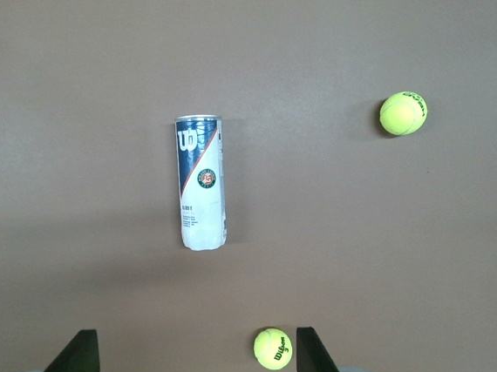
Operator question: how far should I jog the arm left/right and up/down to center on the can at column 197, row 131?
0.8in to the left, then 5.4in up
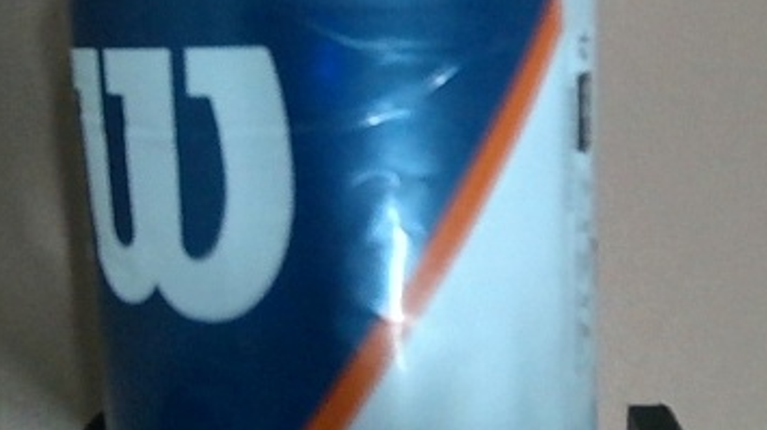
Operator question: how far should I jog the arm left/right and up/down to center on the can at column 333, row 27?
0.1in to the left, then 3.1in up
